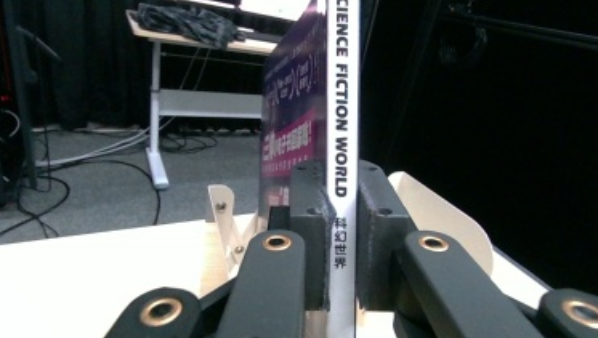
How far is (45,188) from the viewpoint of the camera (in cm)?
151.9

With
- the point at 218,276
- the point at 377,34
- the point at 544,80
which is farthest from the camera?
the point at 377,34

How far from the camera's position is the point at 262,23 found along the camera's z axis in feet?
6.343

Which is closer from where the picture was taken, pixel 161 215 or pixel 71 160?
pixel 161 215

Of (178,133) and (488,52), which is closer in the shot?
(488,52)

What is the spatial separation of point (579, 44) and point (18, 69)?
1.843m

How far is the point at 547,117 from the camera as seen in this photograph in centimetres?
121.7

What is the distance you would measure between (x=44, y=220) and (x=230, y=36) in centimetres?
104.5

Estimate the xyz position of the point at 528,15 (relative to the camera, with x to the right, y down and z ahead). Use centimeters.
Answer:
(85.2, -57.2, 126.4)

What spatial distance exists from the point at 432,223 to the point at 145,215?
55.67 inches

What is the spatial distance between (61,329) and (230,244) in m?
0.185

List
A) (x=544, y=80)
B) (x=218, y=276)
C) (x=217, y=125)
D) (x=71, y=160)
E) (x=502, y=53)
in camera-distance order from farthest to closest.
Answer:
(x=217, y=125)
(x=71, y=160)
(x=502, y=53)
(x=544, y=80)
(x=218, y=276)

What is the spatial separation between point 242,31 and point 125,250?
4.901 feet

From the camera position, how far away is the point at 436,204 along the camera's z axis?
361 mm

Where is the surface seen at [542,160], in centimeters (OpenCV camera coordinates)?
(87.5, -2.9, 123.1)

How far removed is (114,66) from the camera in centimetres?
193.0

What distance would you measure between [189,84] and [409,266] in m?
2.093

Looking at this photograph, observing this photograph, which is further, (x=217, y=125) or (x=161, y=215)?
(x=217, y=125)

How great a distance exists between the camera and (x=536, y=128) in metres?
1.250

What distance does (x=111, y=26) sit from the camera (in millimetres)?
1830

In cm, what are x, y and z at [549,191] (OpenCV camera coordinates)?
(88.1, 7.9, 120.8)

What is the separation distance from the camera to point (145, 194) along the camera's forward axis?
1.646m

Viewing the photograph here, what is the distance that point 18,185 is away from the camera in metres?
1.414
